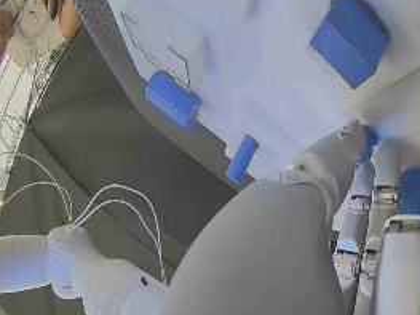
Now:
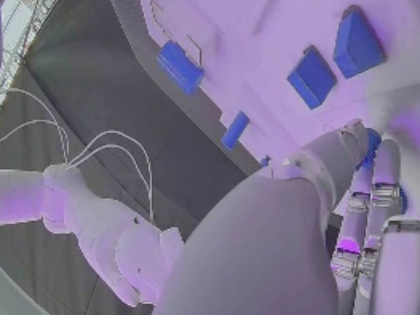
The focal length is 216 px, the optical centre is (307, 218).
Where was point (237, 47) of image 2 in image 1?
[230, 45]
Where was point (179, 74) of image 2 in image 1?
[171, 106]
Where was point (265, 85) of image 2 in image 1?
[274, 89]
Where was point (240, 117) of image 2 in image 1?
[246, 142]
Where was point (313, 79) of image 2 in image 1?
[356, 31]
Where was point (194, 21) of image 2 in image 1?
[173, 27]
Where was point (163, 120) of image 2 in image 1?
[173, 169]
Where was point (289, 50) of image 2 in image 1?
[306, 11]
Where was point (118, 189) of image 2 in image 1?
[134, 244]
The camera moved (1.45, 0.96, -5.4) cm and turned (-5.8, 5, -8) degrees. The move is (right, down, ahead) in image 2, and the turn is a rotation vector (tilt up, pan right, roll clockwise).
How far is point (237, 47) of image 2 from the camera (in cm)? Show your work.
Same point in image 1: (230, 45)
Lens distortion: too large to triangulate
Depth: about 16.0 cm
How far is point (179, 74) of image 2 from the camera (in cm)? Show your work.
Same point in image 1: (171, 106)
Lens distortion: too large to triangulate
Depth: about 23.0 cm
